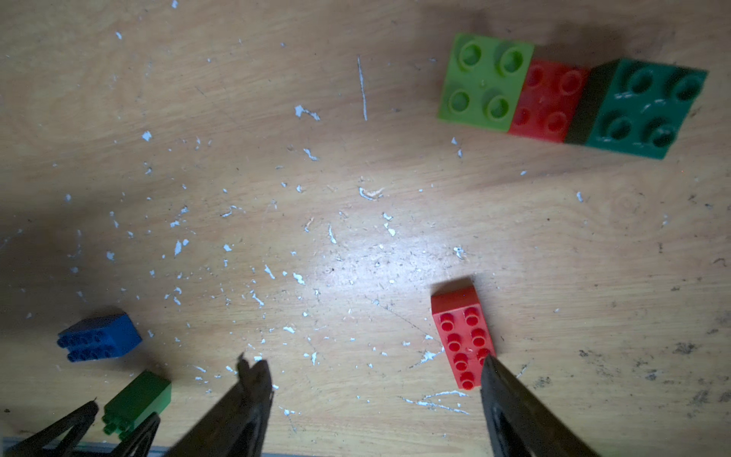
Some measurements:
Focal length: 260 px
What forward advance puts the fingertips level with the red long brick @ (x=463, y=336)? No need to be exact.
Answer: About 2 in
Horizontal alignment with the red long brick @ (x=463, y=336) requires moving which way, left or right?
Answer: Right
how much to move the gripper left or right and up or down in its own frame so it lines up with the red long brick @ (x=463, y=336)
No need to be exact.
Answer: Right 2 in, down 2 in
